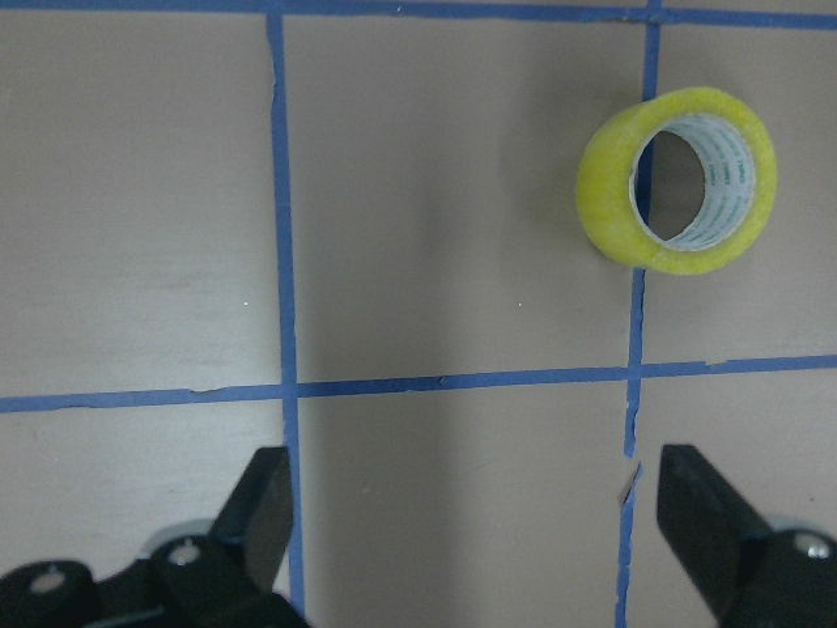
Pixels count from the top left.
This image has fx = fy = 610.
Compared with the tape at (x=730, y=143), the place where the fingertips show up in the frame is lower.
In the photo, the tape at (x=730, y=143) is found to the right of the gripper.
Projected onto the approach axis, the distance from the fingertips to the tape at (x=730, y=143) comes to 231 millimeters.
